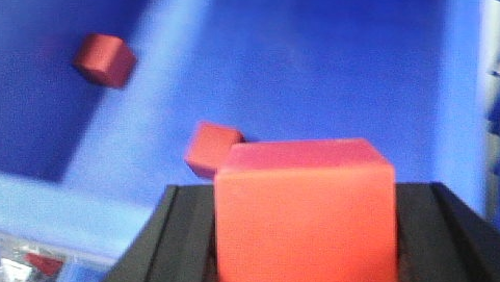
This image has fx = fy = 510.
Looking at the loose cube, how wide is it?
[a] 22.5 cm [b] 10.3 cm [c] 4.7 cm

[c]

